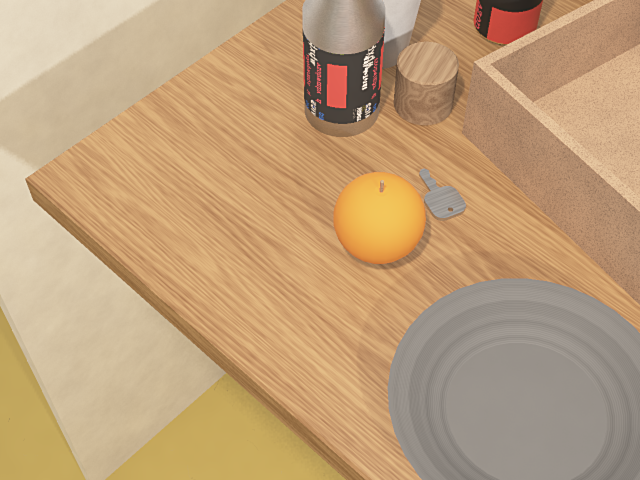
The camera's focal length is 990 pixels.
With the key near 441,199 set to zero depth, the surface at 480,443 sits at -11.3 centimeters.
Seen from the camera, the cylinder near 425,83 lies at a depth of 73.3 centimeters.
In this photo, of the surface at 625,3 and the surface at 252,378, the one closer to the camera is the surface at 252,378.
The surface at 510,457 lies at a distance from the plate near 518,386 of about 4.9 centimeters.
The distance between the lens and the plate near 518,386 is 63.1 centimeters.
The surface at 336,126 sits 75.3 centimeters from the camera.
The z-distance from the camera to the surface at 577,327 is 64.6 centimeters.
